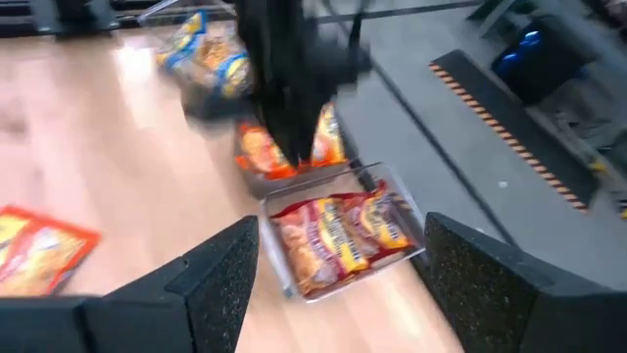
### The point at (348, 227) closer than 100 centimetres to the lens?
Yes

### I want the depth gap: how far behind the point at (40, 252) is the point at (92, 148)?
10.9 centimetres

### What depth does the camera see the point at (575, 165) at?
231.4 centimetres

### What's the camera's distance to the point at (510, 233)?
182.7 centimetres

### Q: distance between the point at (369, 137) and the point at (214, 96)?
165.5 centimetres

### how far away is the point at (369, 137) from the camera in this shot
184.9 centimetres

